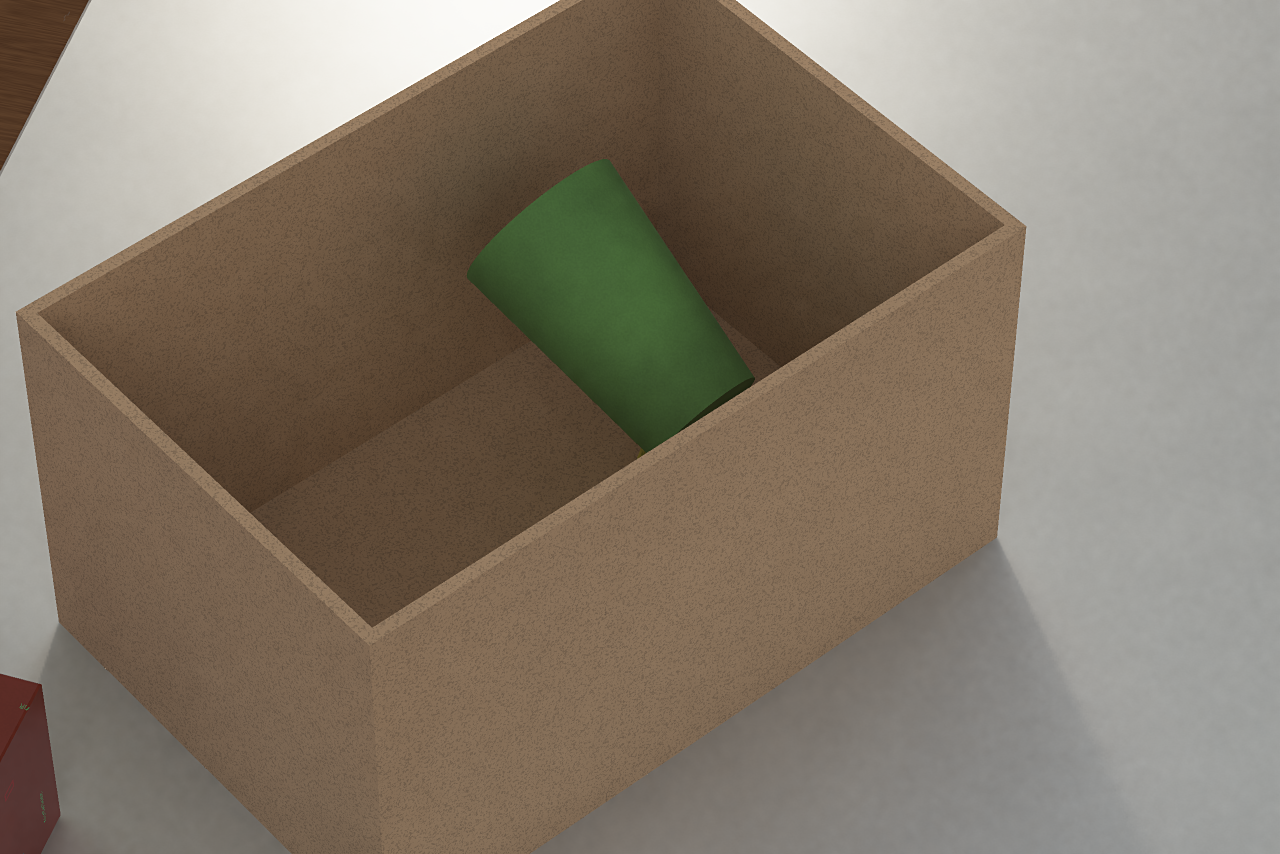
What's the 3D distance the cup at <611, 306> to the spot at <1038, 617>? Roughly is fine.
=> Roughly 0.2 m
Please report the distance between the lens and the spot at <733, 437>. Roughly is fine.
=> Roughly 1.6 m
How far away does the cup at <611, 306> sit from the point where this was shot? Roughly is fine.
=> Roughly 1.7 m
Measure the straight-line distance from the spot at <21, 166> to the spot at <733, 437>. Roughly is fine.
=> Roughly 0.4 m
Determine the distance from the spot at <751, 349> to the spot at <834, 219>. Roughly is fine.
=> Roughly 0.1 m
